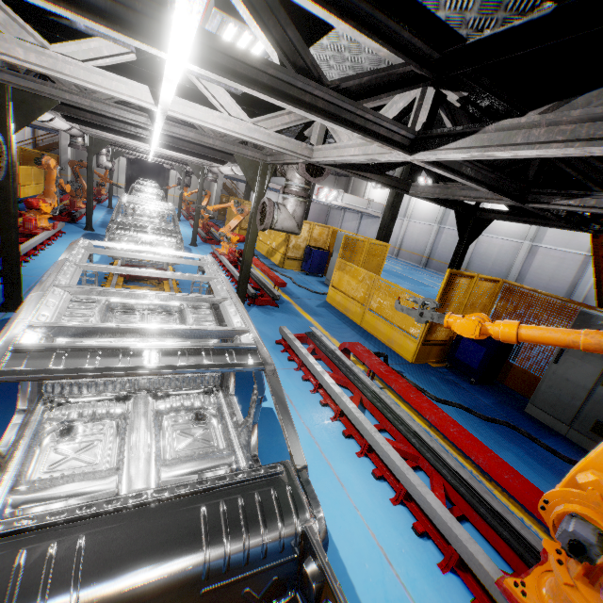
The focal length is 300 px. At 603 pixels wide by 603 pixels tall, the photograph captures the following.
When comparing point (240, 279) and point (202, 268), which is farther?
point (240, 279)

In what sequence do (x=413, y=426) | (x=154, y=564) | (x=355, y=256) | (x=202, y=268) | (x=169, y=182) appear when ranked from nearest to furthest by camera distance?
(x=154, y=564) < (x=413, y=426) < (x=202, y=268) < (x=355, y=256) < (x=169, y=182)

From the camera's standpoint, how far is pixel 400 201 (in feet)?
38.8

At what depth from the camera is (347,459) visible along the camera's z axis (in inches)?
146

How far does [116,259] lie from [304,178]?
5606mm

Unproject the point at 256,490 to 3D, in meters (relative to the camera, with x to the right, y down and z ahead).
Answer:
(-0.23, 0.99, 1.58)

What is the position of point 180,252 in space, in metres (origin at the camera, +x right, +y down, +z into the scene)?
(-1.67, -0.67, 4.15)

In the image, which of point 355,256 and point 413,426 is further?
point 355,256

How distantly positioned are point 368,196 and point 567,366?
3473cm

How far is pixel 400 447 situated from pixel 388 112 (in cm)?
389

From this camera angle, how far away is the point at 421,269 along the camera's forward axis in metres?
26.8

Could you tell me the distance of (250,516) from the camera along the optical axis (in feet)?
4.84

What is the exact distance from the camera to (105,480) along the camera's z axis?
92.7 inches

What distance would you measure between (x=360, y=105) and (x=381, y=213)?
34249 mm

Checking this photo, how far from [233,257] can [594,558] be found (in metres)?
10.7

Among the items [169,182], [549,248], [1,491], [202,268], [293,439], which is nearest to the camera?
[293,439]

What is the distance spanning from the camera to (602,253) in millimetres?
5777

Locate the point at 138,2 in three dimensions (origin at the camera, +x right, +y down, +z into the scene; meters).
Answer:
(-0.88, -1.61, 1.62)

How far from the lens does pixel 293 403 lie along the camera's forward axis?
449 centimetres

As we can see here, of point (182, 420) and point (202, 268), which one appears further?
point (202, 268)

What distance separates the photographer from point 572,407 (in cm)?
531

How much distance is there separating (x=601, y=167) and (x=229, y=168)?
8.65 m

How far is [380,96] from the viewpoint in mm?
2385
